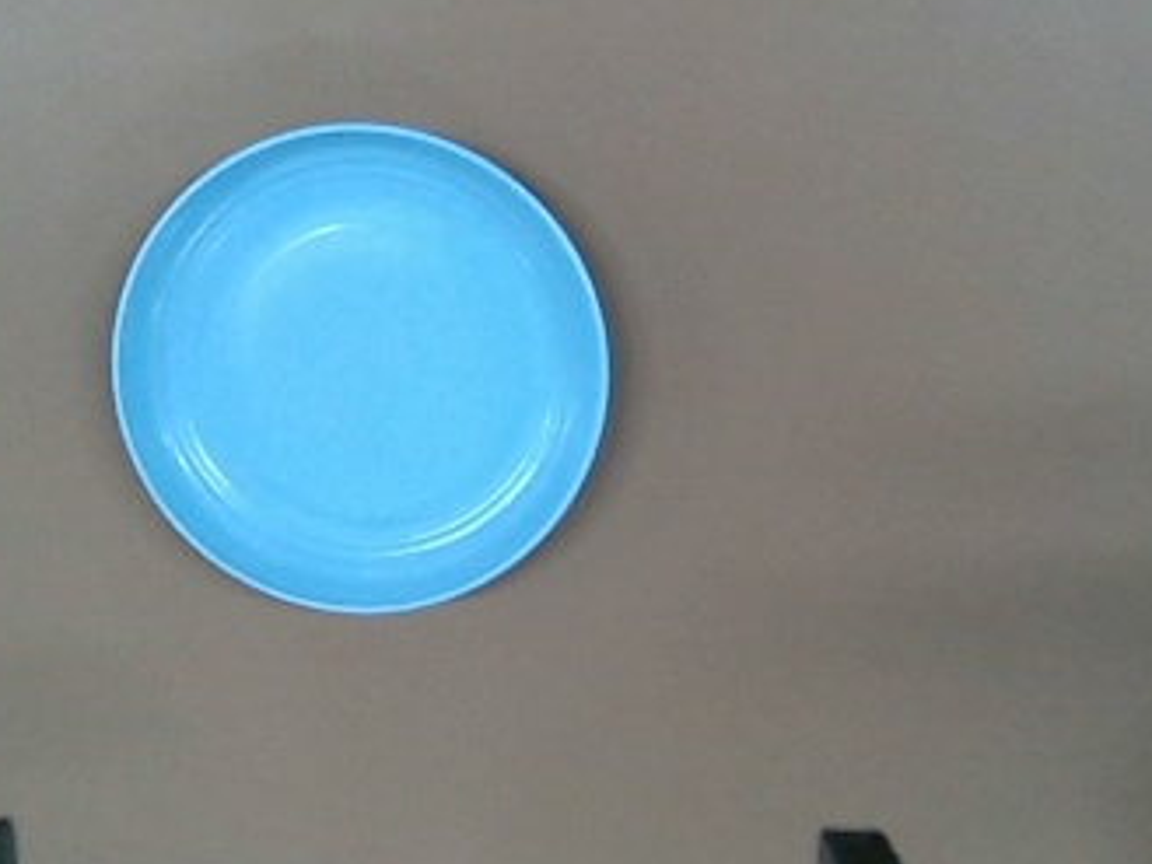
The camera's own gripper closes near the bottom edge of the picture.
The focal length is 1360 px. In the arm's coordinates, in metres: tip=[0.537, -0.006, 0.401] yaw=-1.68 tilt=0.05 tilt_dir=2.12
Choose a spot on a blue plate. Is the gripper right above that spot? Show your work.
Blue plate: pixel (362, 369)
Where the gripper would land: (520, 374)
Offset right in the image ≈ -0.065 m
Offset up in the image ≈ 0.003 m
Image right, in the arm's axes = (cos(yaw), sin(yaw)) = (cos(-1.68), sin(-1.68)) = (-0.109, -0.994)
Image up, in the arm's axes = (-sin(yaw), cos(yaw)) = (0.994, -0.109)
Move = offset right · image right + offset up · image up = -0.065 · (-0.109, -0.994) + 0.003 · (0.994, -0.109) = (0.010, 0.064) m
Goal = tip + move = (0.537, -0.006) + (0.010, 0.064) = (0.547, 0.058) m
Distance to move = √(0.010² + 0.064²) = 0.065 m
Lined up (within 0.02 m)? 0.065 ≥ 0.02, so no
